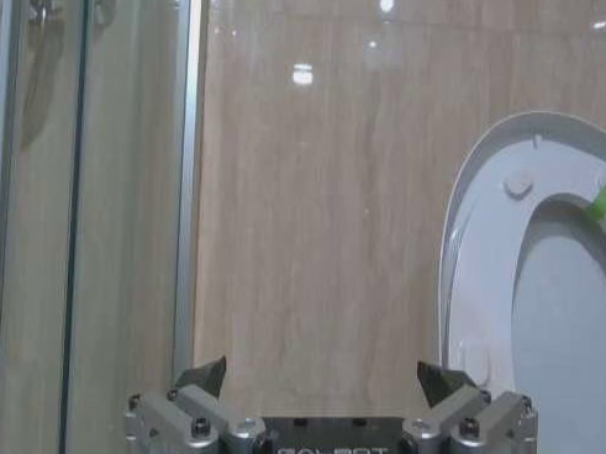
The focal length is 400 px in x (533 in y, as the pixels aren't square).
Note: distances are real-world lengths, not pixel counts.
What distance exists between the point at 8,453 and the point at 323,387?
55.8 cm

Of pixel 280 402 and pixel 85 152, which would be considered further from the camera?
pixel 280 402

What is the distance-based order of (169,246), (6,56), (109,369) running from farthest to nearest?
1. (169,246)
2. (109,369)
3. (6,56)

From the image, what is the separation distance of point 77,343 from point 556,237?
0.646 m

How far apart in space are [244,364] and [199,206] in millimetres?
266

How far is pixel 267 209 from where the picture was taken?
2.782 feet

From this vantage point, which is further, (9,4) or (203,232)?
(203,232)

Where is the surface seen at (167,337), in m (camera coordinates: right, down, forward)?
(-0.262, 0.160, 0.766)

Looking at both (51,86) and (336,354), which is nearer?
(51,86)

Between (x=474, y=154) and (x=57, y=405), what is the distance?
58.1cm

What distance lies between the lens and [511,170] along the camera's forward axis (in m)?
0.586

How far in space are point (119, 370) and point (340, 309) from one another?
0.427 meters

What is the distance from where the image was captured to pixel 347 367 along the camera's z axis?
818mm

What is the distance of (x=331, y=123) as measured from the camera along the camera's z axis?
86.0 centimetres

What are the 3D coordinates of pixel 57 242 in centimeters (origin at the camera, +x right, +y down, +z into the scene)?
(-26.2, 1.3, 42.7)

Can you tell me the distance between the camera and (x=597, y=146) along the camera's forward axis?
60.5 centimetres

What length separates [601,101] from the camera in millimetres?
867

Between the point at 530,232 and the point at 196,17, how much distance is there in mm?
686

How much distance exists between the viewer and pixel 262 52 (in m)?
0.863

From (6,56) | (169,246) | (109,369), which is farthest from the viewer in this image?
(169,246)

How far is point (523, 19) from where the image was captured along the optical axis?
881 millimetres

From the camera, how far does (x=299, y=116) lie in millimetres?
859

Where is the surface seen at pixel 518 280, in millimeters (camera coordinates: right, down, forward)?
(309, 58, 567)
